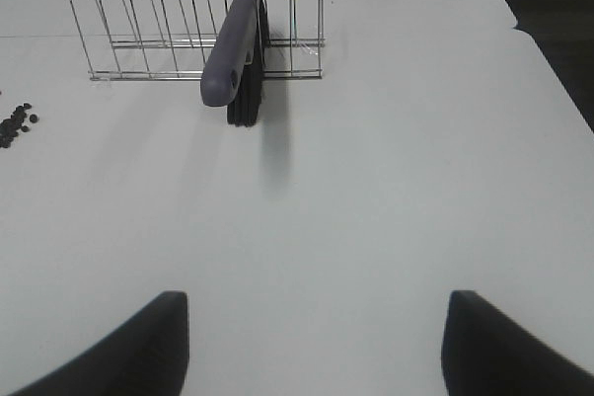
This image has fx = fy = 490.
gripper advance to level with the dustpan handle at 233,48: 361 millimeters
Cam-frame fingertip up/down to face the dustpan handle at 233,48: up
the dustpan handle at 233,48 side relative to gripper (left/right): left
